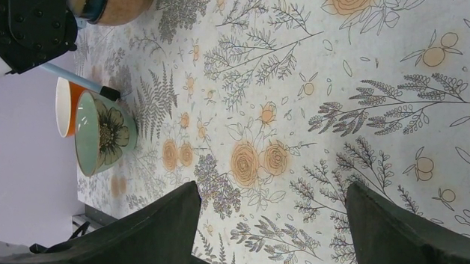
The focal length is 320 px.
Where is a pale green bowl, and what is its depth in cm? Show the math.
Pixel: (104, 124)
Edge pixels: (105, 98), (105, 169)
Apparent span = 169 - 98 = 71 px
Real span ≈ 9.6 cm
Depth = focal length · real span / apparent span = 320 · 9.6 / 71 = 43.3 cm
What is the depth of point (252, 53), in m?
0.286
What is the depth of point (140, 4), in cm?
40.4
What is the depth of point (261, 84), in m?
0.278
